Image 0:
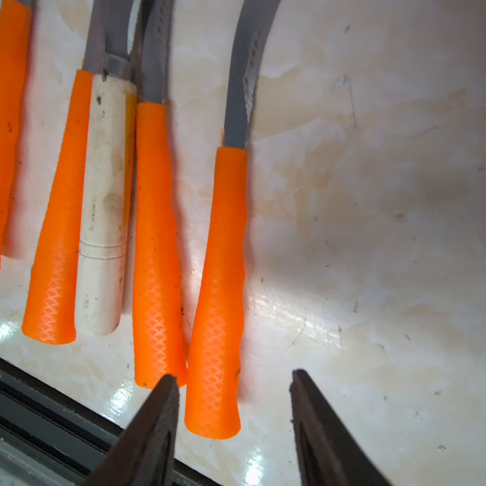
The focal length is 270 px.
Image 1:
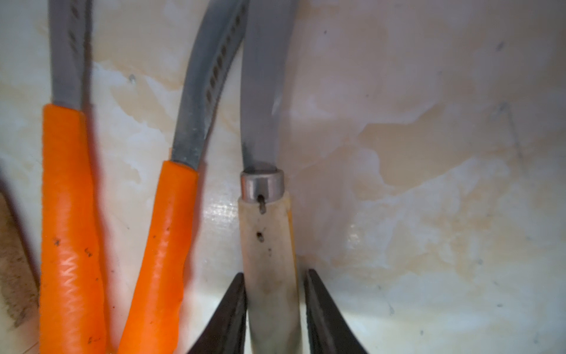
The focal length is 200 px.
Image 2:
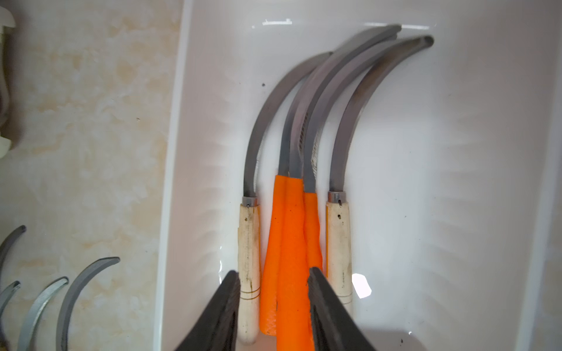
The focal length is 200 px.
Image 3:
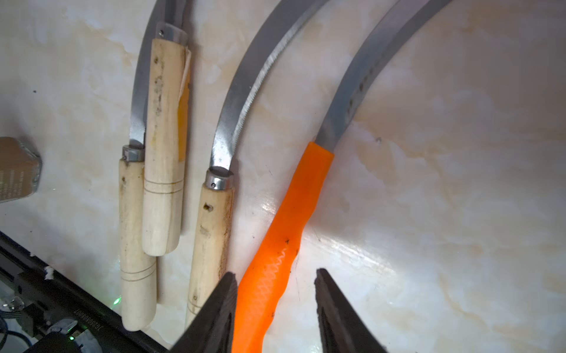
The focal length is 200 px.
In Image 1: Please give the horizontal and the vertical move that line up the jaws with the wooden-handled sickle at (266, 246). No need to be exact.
The offset is 5 mm to the left and 30 mm up.
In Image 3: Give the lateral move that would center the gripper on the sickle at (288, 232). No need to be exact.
6 mm to the right, more or less.
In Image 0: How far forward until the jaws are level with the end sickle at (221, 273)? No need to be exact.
Around 57 mm forward.
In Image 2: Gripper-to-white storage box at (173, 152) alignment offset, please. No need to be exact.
I'd say 82 mm to the left and 30 mm up.
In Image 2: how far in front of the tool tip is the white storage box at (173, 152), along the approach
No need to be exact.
About 82 mm, forward only.
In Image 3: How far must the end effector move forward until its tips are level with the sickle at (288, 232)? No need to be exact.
It's 27 mm.
